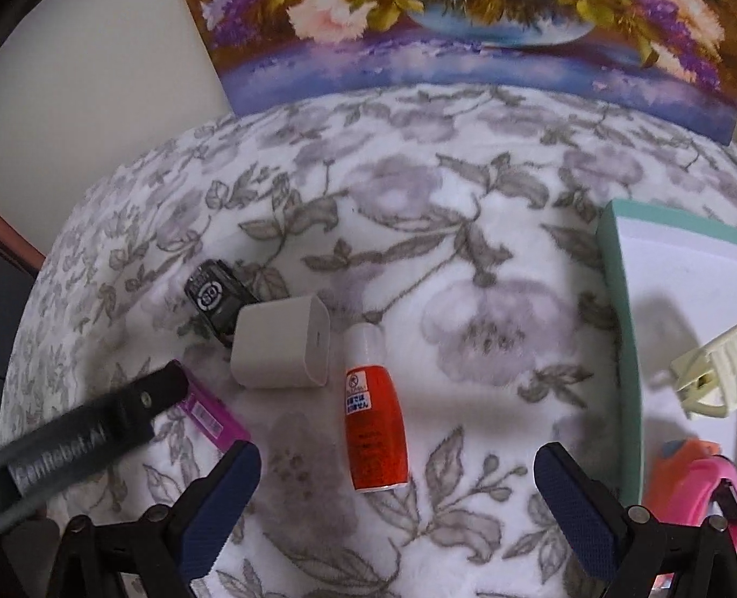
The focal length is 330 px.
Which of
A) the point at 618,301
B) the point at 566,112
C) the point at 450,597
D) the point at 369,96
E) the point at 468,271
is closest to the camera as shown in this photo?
the point at 450,597

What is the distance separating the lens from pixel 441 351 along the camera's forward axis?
5.99 inches

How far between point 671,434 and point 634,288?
0.080 m

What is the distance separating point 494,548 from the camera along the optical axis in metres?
0.104

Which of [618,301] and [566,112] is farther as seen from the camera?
[566,112]

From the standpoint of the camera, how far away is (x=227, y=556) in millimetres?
126

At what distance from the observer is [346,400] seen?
0.136 meters

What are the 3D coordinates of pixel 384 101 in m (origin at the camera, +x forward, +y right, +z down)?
(0.275, 0.011, -0.190)

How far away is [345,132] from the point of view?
0.855 ft

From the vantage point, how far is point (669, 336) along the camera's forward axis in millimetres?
119

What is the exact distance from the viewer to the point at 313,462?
0.466ft

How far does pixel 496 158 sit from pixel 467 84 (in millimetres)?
128

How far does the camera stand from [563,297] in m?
0.149

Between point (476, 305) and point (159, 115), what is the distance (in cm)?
56.1

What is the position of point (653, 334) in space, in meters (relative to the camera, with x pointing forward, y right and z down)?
(0.123, 0.146, 0.012)

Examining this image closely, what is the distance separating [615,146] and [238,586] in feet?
1.297

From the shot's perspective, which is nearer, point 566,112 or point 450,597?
point 450,597

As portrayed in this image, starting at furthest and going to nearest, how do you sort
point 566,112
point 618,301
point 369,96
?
1. point 369,96
2. point 566,112
3. point 618,301

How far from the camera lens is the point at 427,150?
0.223 m

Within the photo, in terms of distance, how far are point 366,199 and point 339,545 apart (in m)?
0.191

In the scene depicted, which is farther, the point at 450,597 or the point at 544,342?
the point at 544,342

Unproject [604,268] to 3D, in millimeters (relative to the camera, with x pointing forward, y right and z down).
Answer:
(146, 126, -21)

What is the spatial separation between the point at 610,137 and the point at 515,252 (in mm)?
168
